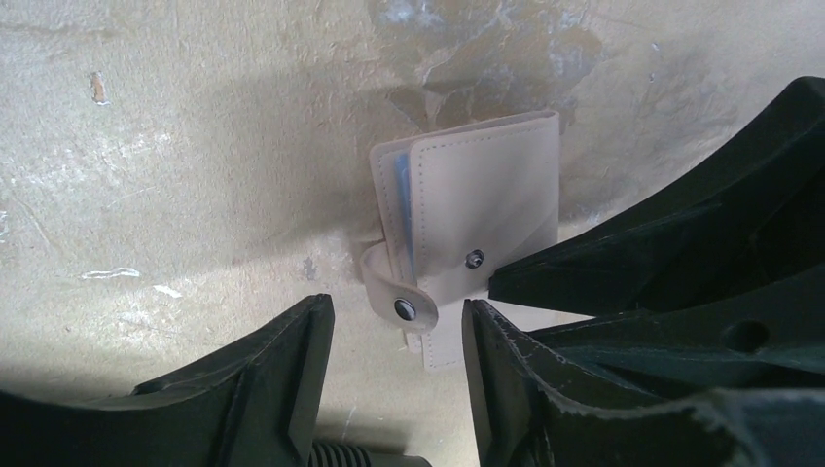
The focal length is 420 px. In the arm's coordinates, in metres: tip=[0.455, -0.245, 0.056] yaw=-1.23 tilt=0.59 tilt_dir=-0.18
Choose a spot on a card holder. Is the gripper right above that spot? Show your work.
Card holder: at (482, 209)
Spot straight below the gripper: (395, 301)
Error right in the image: about 0.038 m
Error up in the image: about 0.028 m
Image right, in the arm's axes = (cos(yaw), sin(yaw)) = (cos(-1.23), sin(-1.23)) = (0.334, -0.942)
Image up, in the arm's axes = (-sin(yaw), cos(yaw)) = (0.942, 0.334)
Move = error right * image right + error up * image up = 0.038 * (0.334, -0.942) + 0.028 * (0.942, 0.334) = (0.039, -0.026) m
Goal = tip + move = (0.455, -0.245) + (0.039, -0.026) = (0.494, -0.271) m
Distance to move = sqrt(0.039^2 + (-0.026)^2) = 0.047 m
Lined up (within 0.02 m)? 0.047 >= 0.02, so no
